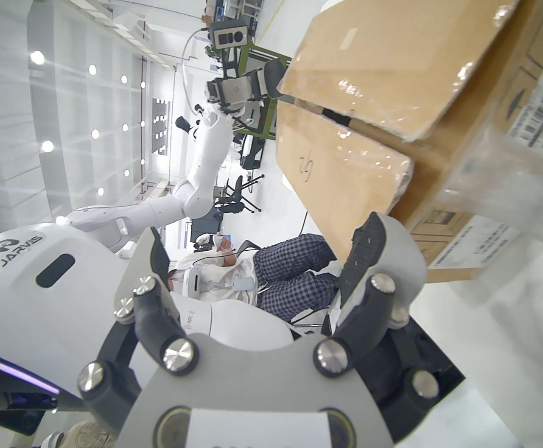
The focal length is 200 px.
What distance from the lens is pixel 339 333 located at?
0.213 ft

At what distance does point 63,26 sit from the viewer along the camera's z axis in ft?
11.883

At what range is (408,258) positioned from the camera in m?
0.077

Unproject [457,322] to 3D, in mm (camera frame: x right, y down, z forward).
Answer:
(238, 129, 223)

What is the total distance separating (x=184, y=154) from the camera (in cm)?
635.8

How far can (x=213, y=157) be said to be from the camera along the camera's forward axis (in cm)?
55.2

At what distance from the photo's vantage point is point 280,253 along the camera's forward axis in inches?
40.18

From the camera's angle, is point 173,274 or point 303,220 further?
point 303,220

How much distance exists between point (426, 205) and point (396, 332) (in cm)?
9.2

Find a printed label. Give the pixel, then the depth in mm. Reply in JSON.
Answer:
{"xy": [467, 242], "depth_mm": 159}

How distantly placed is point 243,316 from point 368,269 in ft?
1.315

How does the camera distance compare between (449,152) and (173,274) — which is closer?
(449,152)

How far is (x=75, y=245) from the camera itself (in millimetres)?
340

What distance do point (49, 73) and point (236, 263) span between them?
582.0 centimetres

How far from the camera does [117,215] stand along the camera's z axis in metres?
0.533

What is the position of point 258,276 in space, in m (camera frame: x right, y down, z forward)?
(-0.020, 0.326, 1.085)

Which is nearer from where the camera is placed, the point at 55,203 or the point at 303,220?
the point at 303,220

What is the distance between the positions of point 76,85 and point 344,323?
6.812m
